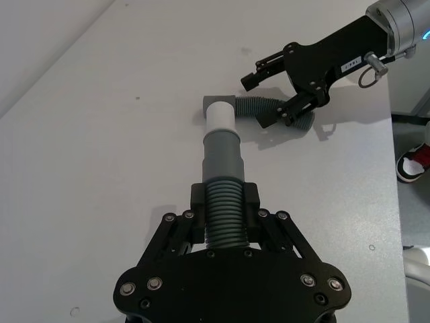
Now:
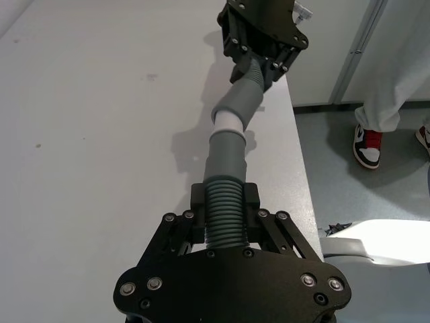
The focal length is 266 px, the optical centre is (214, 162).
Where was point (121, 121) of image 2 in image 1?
[215, 87]
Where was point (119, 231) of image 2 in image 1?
hidden
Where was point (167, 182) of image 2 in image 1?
[253, 149]
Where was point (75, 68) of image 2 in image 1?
[177, 34]
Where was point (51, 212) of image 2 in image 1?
[150, 155]
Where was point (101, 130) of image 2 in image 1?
[196, 92]
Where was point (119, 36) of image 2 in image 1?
[218, 9]
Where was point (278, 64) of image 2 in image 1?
moved
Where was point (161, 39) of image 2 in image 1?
[257, 16]
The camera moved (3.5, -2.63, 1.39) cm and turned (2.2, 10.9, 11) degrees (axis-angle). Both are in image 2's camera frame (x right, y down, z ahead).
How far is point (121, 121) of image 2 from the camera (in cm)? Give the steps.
Match in image 1: (215, 87)
Lens distortion: small
Without the rotation = (215, 87) rotated by (-2.2, -10.9, -11) degrees = (151, 102)
Parallax in x = 151 - 121 = 30 px
Pixels from centre = 151 - 214 = -63 px
Depth = (focal length * move right - pixels from centre * move ahead) / parallax = (266 * 3.5 - (-63) * 1.39) / 30 = (931 - (-87.57)) / 30 = 1018.57 / 30 = 34.0 cm
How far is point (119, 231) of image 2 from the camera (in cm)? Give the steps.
Match in image 1: hidden, so can't triangulate
Depth ≈ 24.0 cm
